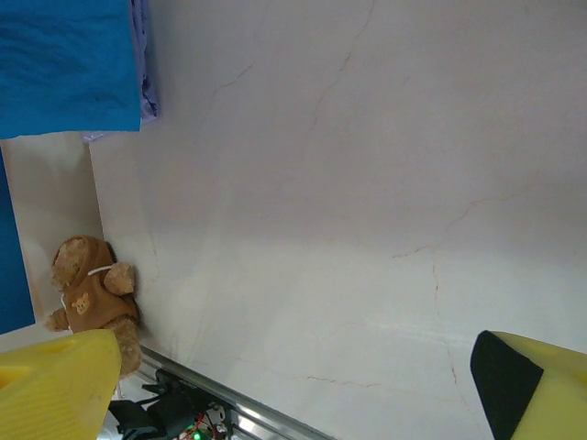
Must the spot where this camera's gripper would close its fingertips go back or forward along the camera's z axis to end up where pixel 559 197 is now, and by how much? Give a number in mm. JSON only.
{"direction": "forward", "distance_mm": 141}

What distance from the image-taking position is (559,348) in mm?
80

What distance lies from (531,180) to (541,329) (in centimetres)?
10.7

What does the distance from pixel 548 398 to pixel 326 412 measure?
383 millimetres

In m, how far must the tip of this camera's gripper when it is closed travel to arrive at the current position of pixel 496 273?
0.230

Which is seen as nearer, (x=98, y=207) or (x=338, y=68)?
(x=338, y=68)

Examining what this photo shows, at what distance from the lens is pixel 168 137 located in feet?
1.702

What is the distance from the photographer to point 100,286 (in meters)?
0.642

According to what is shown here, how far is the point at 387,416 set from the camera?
0.352 meters

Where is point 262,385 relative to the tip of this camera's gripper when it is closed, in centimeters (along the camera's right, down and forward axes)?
(-3.9, 18.3, 37.6)

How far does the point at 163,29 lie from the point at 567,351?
0.551m

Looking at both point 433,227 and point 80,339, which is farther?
point 433,227

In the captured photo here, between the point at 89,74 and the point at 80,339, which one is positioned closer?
the point at 80,339

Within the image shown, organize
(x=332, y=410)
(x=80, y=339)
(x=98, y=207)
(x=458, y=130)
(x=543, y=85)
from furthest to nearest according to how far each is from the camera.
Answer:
(x=98, y=207) → (x=332, y=410) → (x=458, y=130) → (x=543, y=85) → (x=80, y=339)

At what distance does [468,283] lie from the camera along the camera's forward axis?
11.10 inches

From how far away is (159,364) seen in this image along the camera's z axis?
2.158ft

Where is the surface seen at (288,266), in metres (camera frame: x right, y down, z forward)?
(-0.004, 0.052, 0.406)

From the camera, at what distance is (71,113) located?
41.8cm

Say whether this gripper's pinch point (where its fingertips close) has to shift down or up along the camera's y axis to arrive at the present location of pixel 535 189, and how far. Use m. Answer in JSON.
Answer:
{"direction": "up", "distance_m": 0.055}

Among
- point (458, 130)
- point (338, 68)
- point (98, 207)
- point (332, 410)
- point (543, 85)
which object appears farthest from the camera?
point (98, 207)

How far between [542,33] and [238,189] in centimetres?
32.0

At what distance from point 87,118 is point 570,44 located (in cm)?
47.0

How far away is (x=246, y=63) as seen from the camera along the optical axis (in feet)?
1.302

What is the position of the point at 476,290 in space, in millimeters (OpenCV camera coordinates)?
(144, 55, 279)

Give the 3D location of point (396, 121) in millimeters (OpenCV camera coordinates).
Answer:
(87, -82, 298)

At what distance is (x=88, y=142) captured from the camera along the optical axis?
726mm
